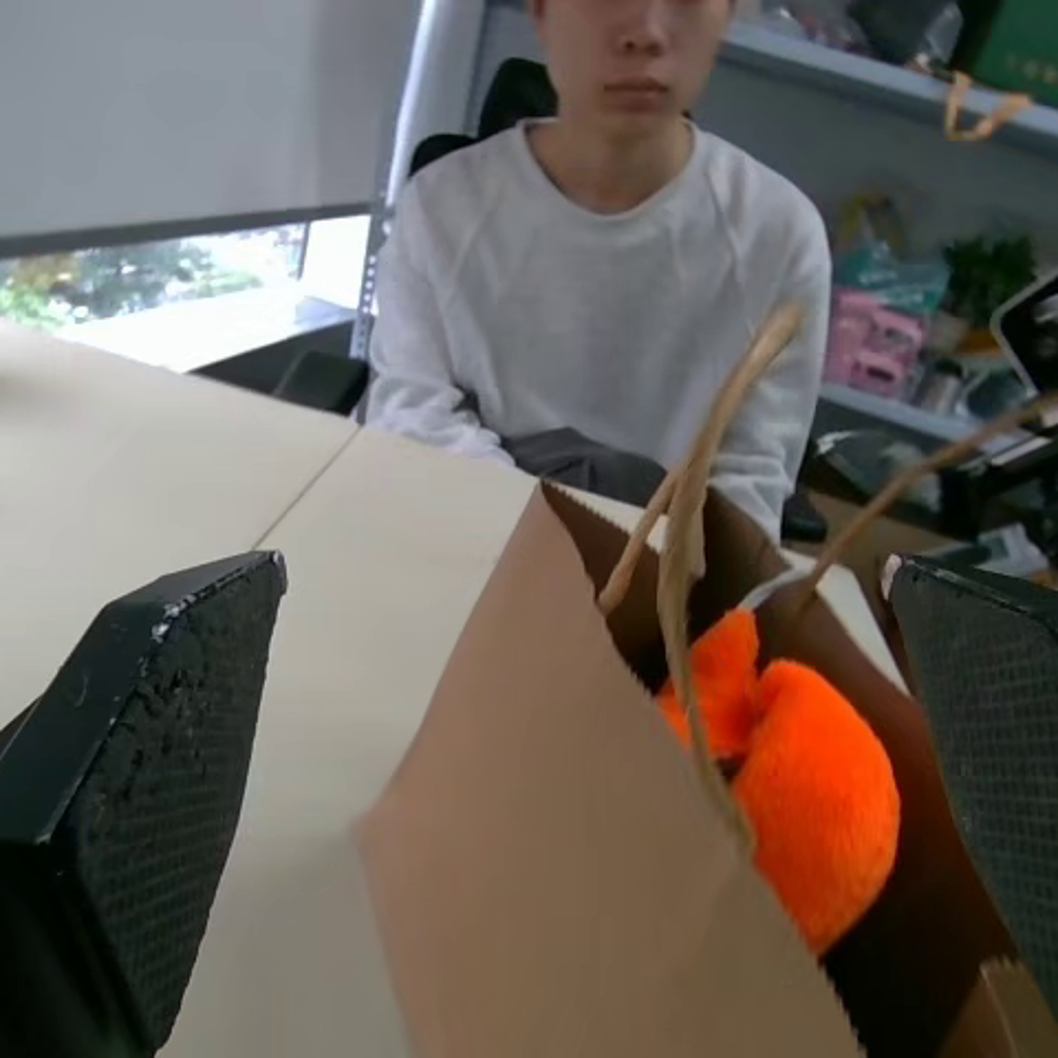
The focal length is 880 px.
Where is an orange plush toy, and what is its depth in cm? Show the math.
Pixel: (814, 781)
Opposite edges: (740, 612), (864, 911)
Apparent size = √((864 - 740)² + (911 - 612)²) = 324 px
True size ≈ 7.4 cm
Depth = focal length · true size / apparent size = 880 · 7.4 / 324 = 20.1 cm
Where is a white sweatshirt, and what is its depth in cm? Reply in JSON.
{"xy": [538, 314], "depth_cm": 87.5}
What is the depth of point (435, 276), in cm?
90.1
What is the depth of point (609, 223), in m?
0.83
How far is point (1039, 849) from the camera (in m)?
0.07
